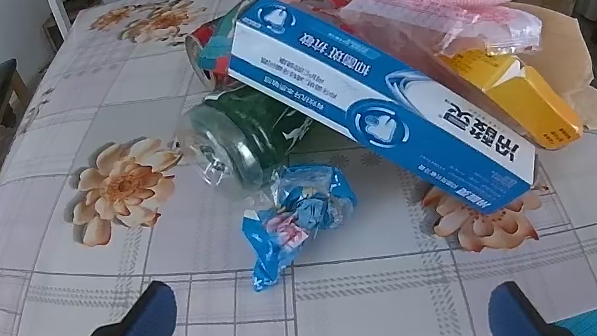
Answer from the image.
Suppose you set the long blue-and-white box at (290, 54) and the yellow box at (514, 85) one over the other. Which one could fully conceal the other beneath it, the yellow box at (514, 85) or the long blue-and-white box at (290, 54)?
the long blue-and-white box
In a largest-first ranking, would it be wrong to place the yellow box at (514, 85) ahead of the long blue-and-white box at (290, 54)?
yes
